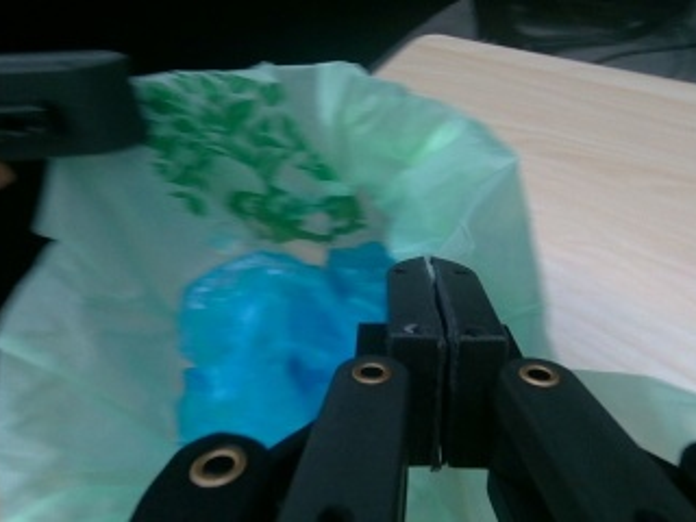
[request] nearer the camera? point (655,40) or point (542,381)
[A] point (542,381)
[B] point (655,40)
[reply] [A] point (542,381)
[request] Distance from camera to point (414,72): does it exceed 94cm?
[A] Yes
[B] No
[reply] [B] No
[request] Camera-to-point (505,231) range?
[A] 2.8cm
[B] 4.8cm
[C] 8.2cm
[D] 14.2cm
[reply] [D] 14.2cm
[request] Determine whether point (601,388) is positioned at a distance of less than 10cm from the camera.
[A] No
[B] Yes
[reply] [A] No
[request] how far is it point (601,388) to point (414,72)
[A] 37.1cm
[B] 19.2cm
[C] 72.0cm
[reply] [A] 37.1cm
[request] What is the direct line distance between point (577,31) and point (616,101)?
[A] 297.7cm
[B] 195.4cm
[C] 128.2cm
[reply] [C] 128.2cm
